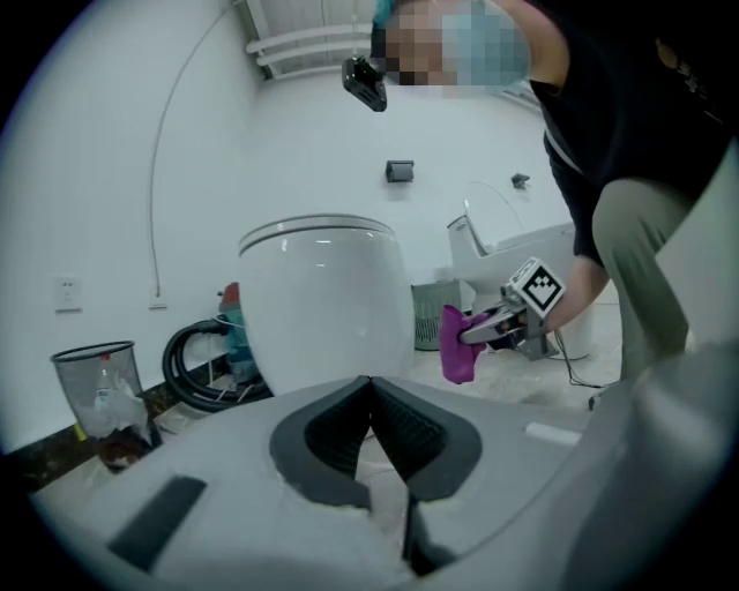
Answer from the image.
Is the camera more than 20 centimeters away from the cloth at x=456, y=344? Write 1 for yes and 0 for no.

1

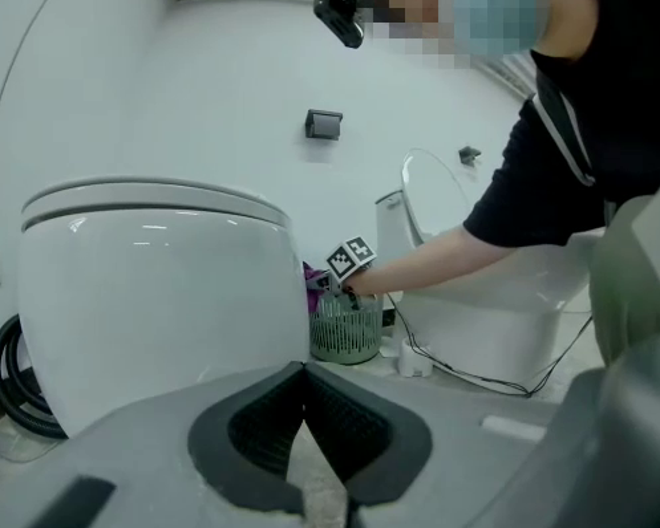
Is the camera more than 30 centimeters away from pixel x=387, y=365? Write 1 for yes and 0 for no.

1

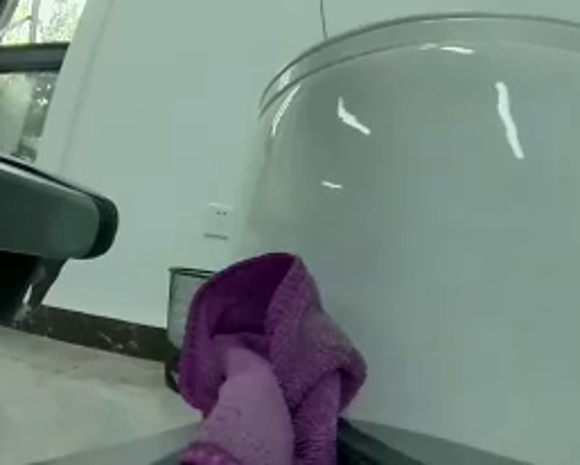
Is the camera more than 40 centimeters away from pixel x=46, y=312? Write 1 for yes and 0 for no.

1

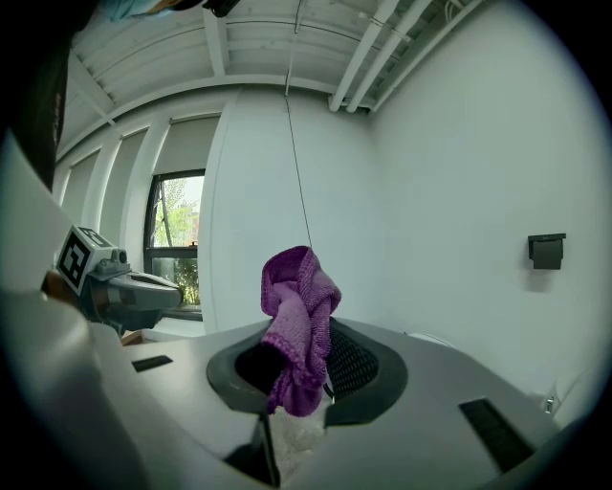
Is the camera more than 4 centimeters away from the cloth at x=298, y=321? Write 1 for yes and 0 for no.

1

